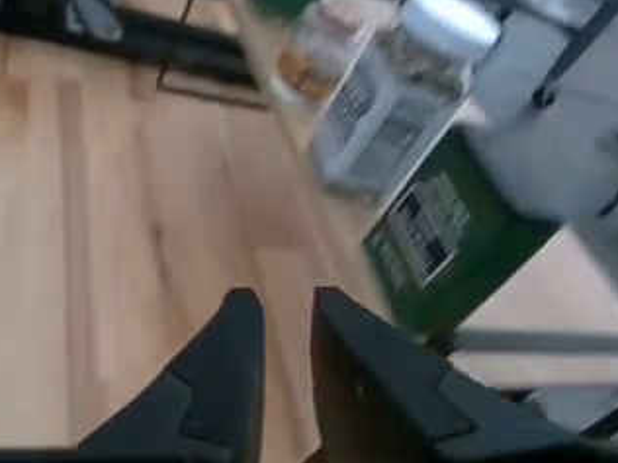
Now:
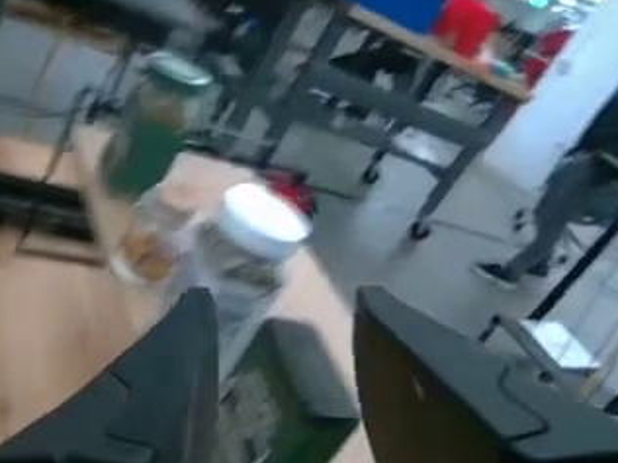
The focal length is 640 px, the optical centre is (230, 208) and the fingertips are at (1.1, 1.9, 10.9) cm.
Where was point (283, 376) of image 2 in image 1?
[478, 174]
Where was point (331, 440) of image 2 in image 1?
[528, 240]
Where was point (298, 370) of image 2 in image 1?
[495, 167]
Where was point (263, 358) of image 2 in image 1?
[450, 161]
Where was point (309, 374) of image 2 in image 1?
[506, 175]
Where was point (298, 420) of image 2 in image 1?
[491, 221]
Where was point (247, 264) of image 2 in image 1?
[431, 68]
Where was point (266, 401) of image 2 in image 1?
[455, 203]
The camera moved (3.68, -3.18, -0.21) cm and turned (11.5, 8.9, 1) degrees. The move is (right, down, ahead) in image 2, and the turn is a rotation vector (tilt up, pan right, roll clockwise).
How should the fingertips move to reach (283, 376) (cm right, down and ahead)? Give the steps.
Match in image 1: (478, 174)
Lens distortion: small
Without the rotation = (478, 174) rotated by (-11.5, -8.9, -1) degrees = (371, 299)
Shift in x = 371 - 283 = 88 px
Pixels from centre = 371 - 230 = 141 px
Depth = (focal length * move right - pixels from centre * move ahead) / shift = (640 * 3.68 - 141 * (-0.21)) / 88 = (2355.2 - (-29.61)) / 88 = 2384.81 / 88 = 27.1 cm
Right of the camera = (x - centre x) * depth / focal length = (283 - 230) * 27.1 / 640 = 2.2 cm
Down from the camera = (y - centre y) * depth / focal length = (376 - 208) * 27.1 / 640 = 7.1 cm
From the fingertips = (right, down, depth) - fingertips = (2.2, 7.1, 27.1) - (1.1, 1.9, 10.9) = (1.1, 5.2, 16.2) cm
If I closed now, would that point be between the fingertips? no
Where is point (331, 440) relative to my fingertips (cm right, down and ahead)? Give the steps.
Match in image 1: (528, 240)
Lens distortion: small
Without the rotation = (528, 240) rotated by (-11.5, -8.9, -1) degrees = (422, 362)
Shift in x = 422 - 331 = 91 px
Pixels from centre = 422 - 230 = 192 px
Depth = (focal length * move right - pixels from centre * move ahead) / shift = (640 * 3.68 - 192 * (-0.21)) / 91 = (2355.2 - (-40.32)) / 91 = 2395.52 / 91 = 26.3 cm
Right of the camera = (x - centre x) * depth / focal length = (331 - 230) * 26.3 / 640 = 4.2 cm
Down from the camera = (y - centre y) * depth / focal length = (440 - 208) * 26.3 / 640 = 9.5 cm
From the fingertips = (right, down, depth) - fingertips = (4.2, 9.5, 26.3) - (1.1, 1.9, 10.9) = (3.1, 7.6, 15.4) cm
If I closed now, would that point be between the fingertips? no
